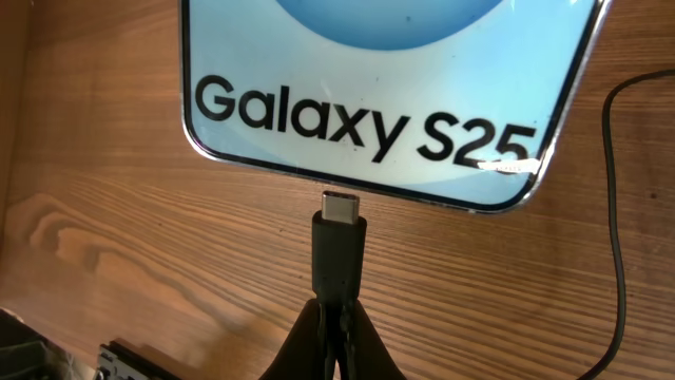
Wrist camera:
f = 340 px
(1) Which object has the greater depth, point (148, 75) or point (465, 293)?
Solution: point (148, 75)
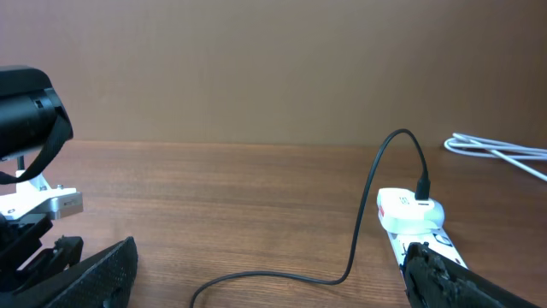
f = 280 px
(2) Which object has the greater depth, point (320, 288) or point (171, 115)?
Solution: point (171, 115)
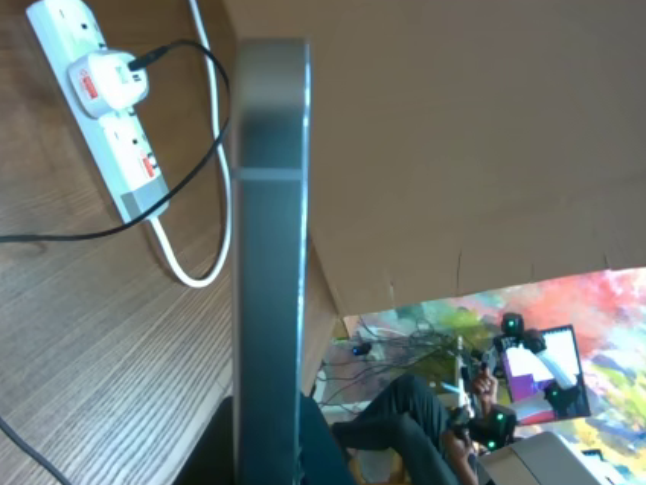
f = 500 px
(3) Which object has the greater depth, point (428, 168) or point (66, 310)?
Solution: point (428, 168)
